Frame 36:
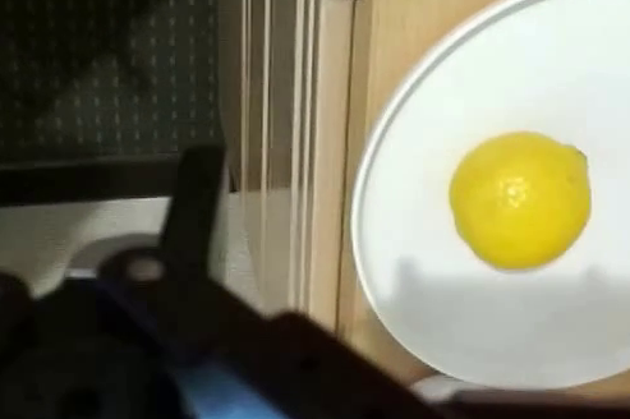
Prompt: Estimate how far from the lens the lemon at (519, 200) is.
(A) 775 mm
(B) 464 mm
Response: (B)

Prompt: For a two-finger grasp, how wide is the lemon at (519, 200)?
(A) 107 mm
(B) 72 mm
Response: (B)

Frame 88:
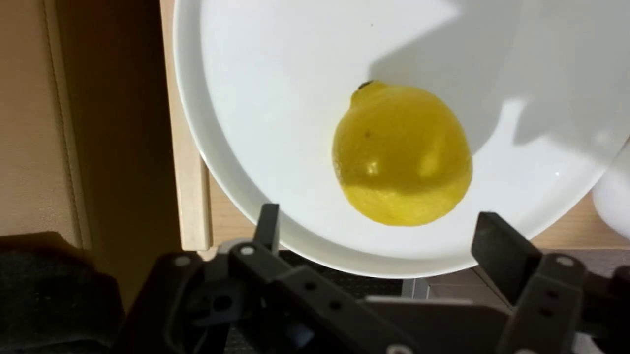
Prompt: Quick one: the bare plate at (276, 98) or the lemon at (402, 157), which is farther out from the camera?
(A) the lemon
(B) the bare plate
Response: (B)

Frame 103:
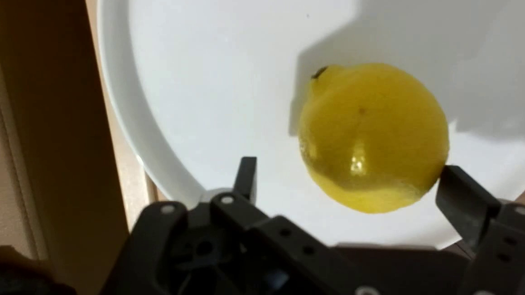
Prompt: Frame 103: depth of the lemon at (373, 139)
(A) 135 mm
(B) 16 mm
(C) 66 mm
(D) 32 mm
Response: (A)

